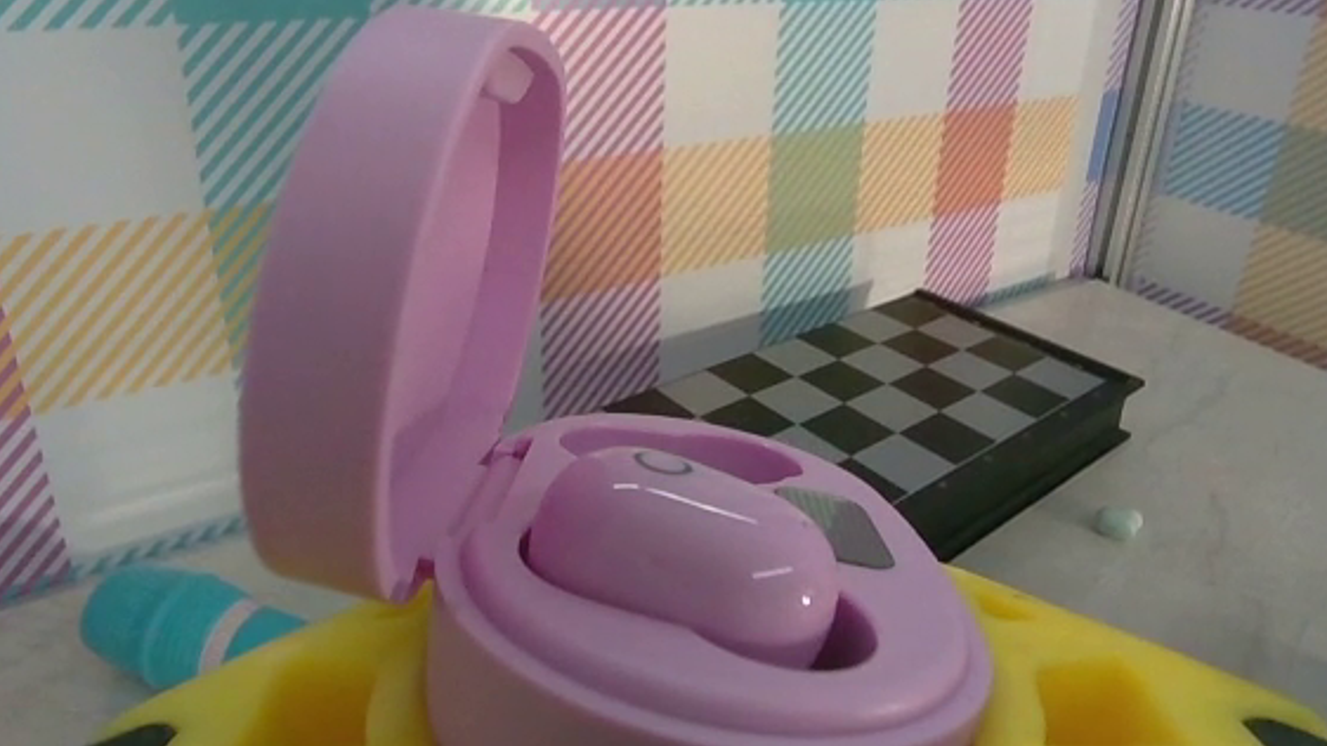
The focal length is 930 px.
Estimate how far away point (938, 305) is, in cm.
68.6
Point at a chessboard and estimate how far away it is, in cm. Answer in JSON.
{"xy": [959, 414], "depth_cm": 54.3}
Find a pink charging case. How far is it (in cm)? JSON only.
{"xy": [586, 716], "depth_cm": 4.9}
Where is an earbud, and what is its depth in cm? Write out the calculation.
Position in the image: (659, 534)
Opposite edges: (543, 494), (836, 601)
Apparent size = sqrt((836 - 543)^2 + (601 - 494)^2) = 312 px
Physical size: about 2.1 cm
Depth = focal length * physical size / apparent size = 930 * 2.1 / 312 = 6.3 cm
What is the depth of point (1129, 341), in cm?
74.1
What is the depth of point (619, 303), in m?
0.61
